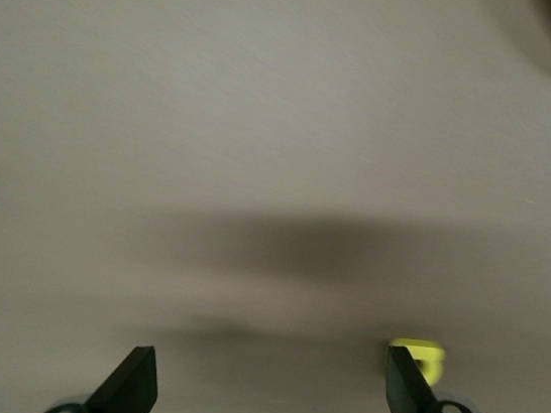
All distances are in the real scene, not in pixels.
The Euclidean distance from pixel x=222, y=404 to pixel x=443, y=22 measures 234 mm.
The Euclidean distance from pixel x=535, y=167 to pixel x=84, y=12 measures 242 mm.
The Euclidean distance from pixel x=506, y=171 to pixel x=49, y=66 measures 239 mm.
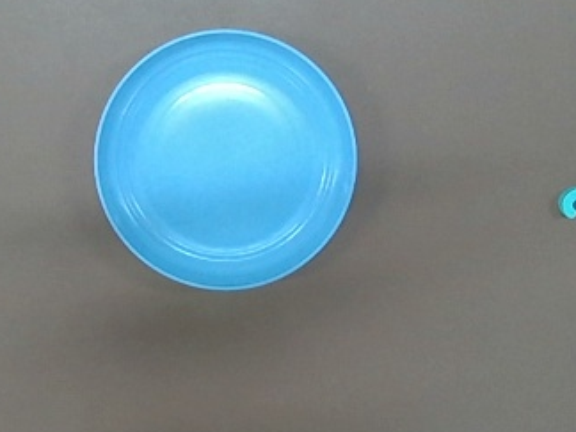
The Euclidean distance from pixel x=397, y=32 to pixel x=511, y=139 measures 124 mm.
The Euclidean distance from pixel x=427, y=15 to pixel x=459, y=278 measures 210 mm.
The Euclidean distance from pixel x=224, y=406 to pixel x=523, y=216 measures 292 mm.
